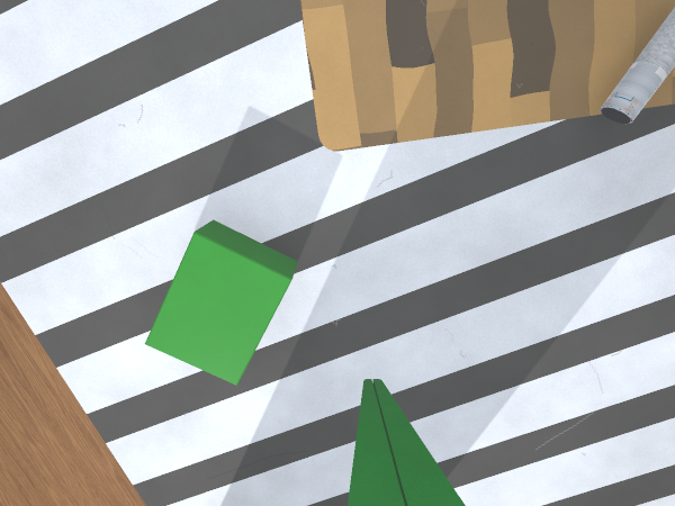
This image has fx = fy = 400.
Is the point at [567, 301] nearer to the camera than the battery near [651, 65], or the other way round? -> Going with the battery near [651, 65].
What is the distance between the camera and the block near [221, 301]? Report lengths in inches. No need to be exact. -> The depth is 7in.
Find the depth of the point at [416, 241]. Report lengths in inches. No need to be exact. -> Roughly 8in.
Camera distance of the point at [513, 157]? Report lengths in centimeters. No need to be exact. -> Close to 19cm.
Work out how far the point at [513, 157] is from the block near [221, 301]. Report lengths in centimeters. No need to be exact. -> It's about 15cm.
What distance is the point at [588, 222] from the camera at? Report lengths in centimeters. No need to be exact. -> It's 20cm away.
